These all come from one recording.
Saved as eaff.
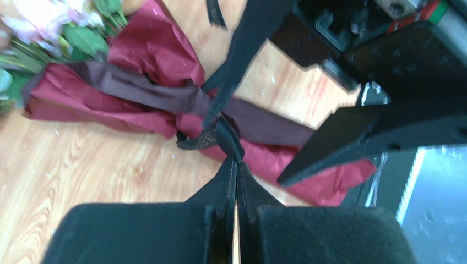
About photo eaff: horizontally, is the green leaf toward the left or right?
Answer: left
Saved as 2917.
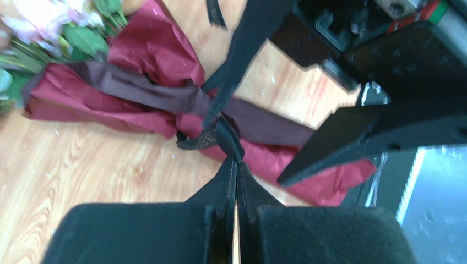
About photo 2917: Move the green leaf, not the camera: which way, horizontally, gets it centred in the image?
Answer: right
